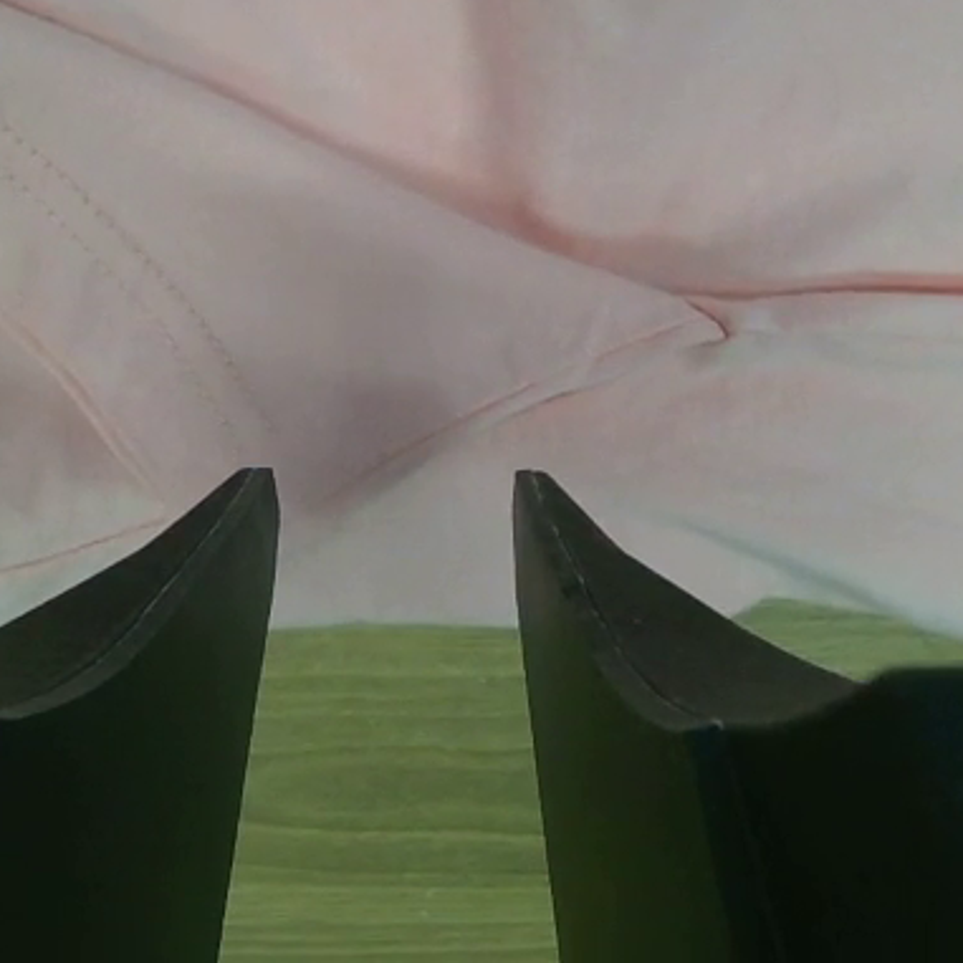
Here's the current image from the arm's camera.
To line up with the cloth at (706, 135), the gripper must shift right.
The fingertips would draw level with the cloth at (706, 135) after a forward move of 0.071 m.
